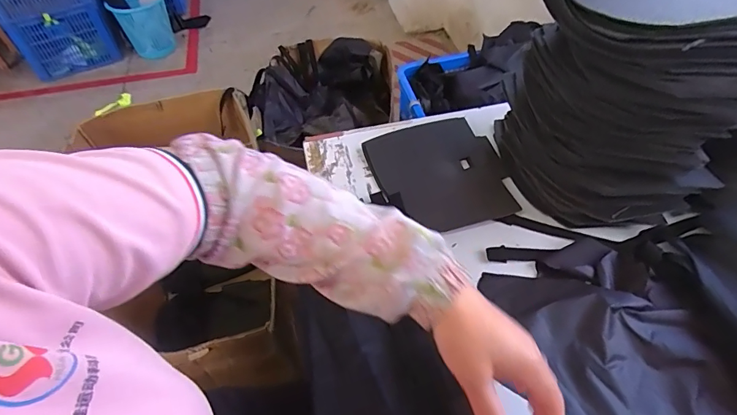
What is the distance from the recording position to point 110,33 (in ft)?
6.659

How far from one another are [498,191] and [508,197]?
0.061 ft

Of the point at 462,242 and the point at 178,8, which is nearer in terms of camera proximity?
the point at 462,242

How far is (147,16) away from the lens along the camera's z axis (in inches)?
79.49

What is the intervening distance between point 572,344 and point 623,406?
0.253 feet

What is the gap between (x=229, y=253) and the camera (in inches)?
13.94

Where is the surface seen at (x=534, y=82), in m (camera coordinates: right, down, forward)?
(0.237, -0.178, 0.610)

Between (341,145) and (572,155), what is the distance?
1.202 ft

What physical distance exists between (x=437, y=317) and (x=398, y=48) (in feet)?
7.023

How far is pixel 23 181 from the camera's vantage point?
22.5cm

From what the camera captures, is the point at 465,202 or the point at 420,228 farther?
the point at 465,202

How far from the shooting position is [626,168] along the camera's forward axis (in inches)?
20.76

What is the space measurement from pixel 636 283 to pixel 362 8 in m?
2.102

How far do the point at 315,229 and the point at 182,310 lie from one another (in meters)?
1.168

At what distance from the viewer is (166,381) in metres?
0.287

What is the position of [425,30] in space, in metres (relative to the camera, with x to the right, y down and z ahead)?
(0.295, -0.911, 2.198)

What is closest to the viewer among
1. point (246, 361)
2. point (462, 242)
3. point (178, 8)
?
point (462, 242)

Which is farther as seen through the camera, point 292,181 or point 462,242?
point 462,242

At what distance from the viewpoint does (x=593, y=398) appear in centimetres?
47.4

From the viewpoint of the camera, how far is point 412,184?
27.82 inches

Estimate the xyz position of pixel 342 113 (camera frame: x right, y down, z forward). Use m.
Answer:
(-0.079, -0.285, 1.290)

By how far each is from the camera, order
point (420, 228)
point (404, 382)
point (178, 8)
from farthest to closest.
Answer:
point (178, 8) > point (404, 382) > point (420, 228)

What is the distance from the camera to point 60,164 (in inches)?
9.99
